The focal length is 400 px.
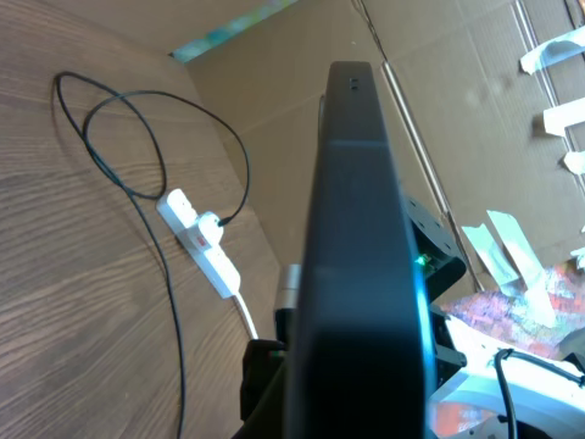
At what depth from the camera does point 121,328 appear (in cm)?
47.4

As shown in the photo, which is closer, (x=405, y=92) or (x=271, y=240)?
(x=405, y=92)

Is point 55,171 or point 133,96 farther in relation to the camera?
point 133,96

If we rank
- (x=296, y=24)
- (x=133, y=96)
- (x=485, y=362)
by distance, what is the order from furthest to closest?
(x=296, y=24), (x=133, y=96), (x=485, y=362)

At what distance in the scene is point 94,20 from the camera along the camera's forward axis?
2.248ft

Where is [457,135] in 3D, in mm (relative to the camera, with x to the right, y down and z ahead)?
(383, -193, 889)

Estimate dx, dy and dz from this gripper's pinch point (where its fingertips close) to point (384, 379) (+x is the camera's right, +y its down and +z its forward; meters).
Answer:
(0.005, -0.015, -0.049)

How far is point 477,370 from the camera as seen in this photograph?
1.002 ft

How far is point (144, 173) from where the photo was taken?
0.647 m

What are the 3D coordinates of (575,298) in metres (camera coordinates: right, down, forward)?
(0.692, 0.192, 0.911)

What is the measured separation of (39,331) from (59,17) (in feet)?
1.561

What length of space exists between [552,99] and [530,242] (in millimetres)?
329

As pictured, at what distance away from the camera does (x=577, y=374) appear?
1.153ft

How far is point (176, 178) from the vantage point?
0.730m

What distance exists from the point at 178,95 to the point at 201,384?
0.611 metres

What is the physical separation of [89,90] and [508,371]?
0.645m

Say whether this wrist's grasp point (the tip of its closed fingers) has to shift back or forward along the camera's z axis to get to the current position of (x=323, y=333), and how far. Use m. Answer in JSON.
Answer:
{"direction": "back", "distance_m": 0.047}

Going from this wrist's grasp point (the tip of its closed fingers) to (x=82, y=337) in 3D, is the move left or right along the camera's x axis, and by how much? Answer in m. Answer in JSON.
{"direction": "left", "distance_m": 0.222}

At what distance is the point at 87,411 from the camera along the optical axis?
39.4 centimetres

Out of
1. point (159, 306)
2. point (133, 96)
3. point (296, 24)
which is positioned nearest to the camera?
point (159, 306)

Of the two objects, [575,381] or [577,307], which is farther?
[577,307]

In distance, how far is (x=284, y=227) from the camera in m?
1.024

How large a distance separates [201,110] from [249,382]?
0.849m

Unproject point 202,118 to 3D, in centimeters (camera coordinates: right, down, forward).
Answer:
(-21.1, -23.9, 95.9)

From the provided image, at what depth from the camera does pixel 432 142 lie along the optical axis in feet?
2.963

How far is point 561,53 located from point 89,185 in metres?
0.942

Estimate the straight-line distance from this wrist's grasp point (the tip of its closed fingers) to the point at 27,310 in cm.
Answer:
38.5
